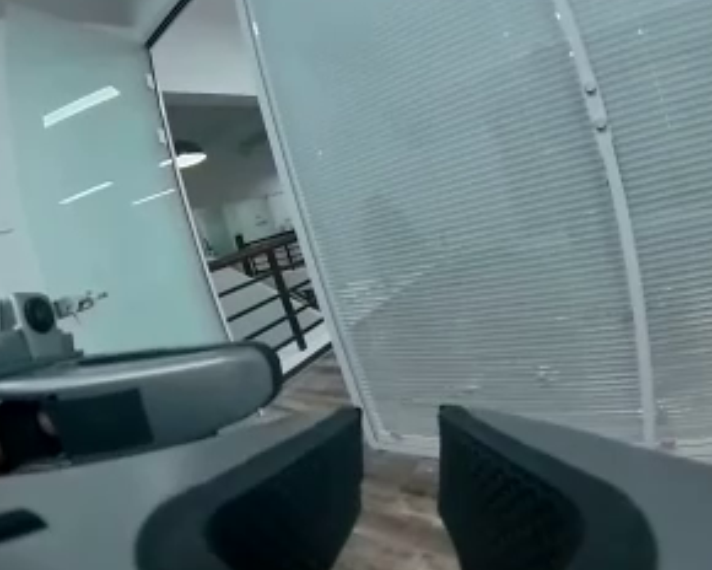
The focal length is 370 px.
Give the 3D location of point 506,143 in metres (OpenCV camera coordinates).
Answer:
(0.421, -0.391, 0.933)

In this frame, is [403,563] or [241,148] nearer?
[403,563]

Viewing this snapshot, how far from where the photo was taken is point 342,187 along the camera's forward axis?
1.31 m

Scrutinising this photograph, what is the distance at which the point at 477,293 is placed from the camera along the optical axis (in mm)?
1147

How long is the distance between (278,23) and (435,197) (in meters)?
0.94

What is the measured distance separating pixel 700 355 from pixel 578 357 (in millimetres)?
357

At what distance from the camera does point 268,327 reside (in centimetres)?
310.1

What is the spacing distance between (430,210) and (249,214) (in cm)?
327.8

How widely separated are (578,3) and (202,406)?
1.11 m

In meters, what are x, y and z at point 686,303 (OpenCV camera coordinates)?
(0.866, 0.076, 0.770)

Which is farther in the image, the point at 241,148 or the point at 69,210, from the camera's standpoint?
the point at 241,148

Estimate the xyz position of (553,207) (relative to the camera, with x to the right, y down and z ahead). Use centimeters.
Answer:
(54.4, -20.5, 91.8)

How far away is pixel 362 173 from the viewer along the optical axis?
124.4cm

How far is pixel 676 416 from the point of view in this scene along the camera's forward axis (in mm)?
867

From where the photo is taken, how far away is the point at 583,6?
0.68m

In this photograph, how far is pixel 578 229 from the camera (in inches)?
35.35

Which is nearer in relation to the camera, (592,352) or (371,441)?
(592,352)

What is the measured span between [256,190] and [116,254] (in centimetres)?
229.1

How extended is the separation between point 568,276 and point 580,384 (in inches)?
14.30

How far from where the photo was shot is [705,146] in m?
0.63

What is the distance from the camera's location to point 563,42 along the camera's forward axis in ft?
2.44

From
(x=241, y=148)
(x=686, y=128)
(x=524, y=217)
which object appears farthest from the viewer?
(x=241, y=148)

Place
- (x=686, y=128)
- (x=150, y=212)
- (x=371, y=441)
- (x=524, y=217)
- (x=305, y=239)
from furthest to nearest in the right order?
(x=150, y=212) → (x=371, y=441) → (x=305, y=239) → (x=524, y=217) → (x=686, y=128)
